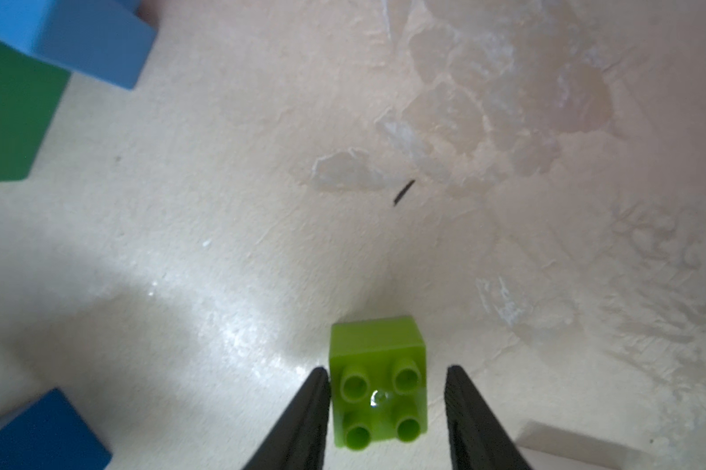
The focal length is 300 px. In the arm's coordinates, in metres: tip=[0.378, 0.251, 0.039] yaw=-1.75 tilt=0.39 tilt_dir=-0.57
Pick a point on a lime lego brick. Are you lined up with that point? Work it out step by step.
Lime lego brick: pixel (377, 383)
Where the gripper would land: (389, 388)
Offset right in the picture ≈ -0.004 m
Offset up in the picture ≈ 0.002 m
Picture right, in the arm's axes = (cos(yaw), sin(yaw)) = (cos(-1.75), sin(-1.75)) = (-0.178, -0.984)
Picture up, in the arm's axes = (-sin(yaw), cos(yaw)) = (0.984, -0.178)
Move = offset right · picture right + offset up · picture up = -0.004 · (-0.178, -0.984) + 0.002 · (0.984, -0.178) = (0.003, 0.004) m
Goal = tip + move = (0.378, 0.251) + (0.003, 0.004) = (0.381, 0.255) m
Distance to move = √(0.003² + 0.004²) = 0.005 m
Lined up (within 0.02 m)? 0.005 < 0.02, so yes
